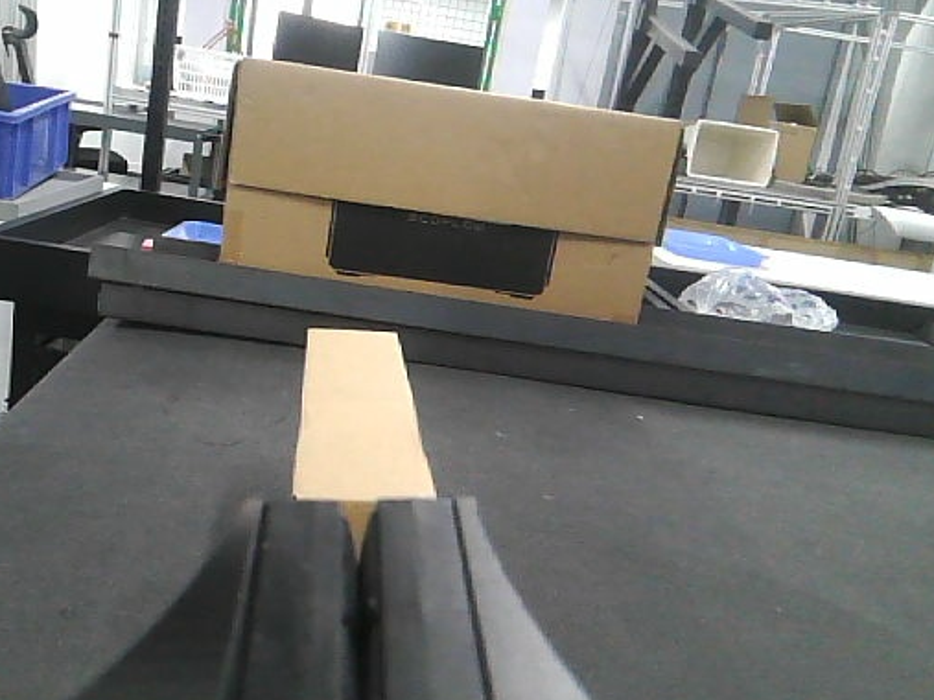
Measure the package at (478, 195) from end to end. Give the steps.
Real size ≈ 46.0 cm
Opposite edges: (229, 159), (659, 222)
Size in pixels = √((659 − 229)² + (222 − 159)²) = 435 px
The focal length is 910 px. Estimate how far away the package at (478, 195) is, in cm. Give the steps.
Depth = focal length × real size ÷ size in pixels = 910 × 46.0 ÷ 435 = 96.2 cm
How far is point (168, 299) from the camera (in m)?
0.966
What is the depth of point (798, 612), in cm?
60.0
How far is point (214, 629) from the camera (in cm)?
8.6
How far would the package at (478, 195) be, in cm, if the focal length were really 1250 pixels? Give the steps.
Depth = focal length × real size ÷ size in pixels = 1250 × 46.0 ÷ 435 = 132.2 cm
